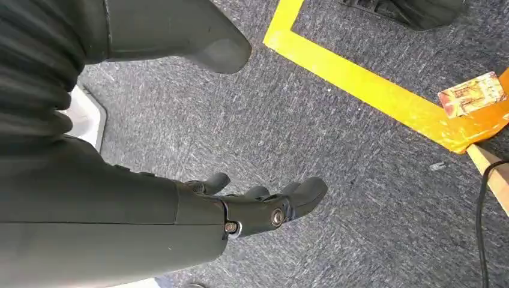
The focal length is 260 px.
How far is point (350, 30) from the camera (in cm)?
77.2
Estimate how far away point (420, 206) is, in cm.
72.0
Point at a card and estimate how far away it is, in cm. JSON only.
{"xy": [470, 95], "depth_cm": 63.2}
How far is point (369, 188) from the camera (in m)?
0.788
